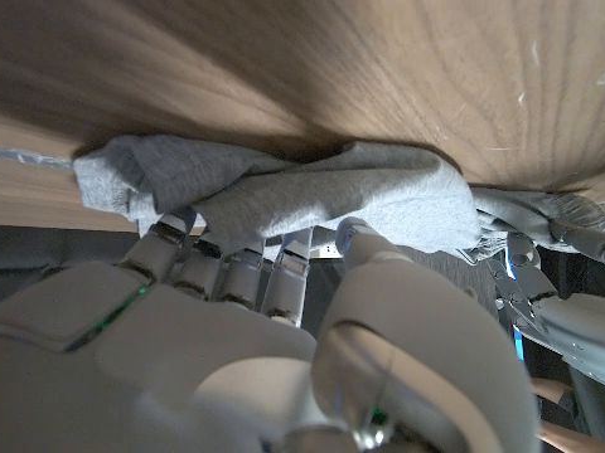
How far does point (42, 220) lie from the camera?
277 millimetres

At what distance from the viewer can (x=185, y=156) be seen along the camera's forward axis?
0.362ft

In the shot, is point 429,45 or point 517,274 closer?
point 429,45

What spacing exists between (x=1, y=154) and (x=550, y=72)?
0.763 ft

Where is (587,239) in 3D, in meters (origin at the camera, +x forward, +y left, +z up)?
(0.301, -0.256, -0.012)

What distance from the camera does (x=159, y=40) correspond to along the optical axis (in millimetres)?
70

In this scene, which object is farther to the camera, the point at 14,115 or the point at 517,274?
the point at 517,274

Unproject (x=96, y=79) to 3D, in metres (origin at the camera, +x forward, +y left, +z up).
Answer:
(0.080, 0.065, 0.043)

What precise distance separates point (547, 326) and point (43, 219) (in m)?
0.500

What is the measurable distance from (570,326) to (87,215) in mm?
451

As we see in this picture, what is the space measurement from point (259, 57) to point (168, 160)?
53mm

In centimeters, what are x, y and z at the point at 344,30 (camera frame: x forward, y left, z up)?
(7.8, -1.0, 4.8)

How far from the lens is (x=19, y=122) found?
0.313ft

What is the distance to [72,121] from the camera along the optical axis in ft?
0.325

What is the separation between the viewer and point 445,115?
133 mm

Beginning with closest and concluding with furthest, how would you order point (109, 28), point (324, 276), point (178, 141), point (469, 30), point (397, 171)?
point (109, 28) < point (469, 30) < point (178, 141) < point (397, 171) < point (324, 276)

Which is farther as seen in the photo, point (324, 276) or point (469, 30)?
point (324, 276)

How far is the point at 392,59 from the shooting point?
0.092 metres

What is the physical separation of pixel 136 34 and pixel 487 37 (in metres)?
0.096

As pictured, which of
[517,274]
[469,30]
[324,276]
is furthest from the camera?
[324,276]

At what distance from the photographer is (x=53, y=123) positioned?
99mm

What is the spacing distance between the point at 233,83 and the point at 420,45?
0.186ft

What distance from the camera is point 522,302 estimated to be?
0.290 meters
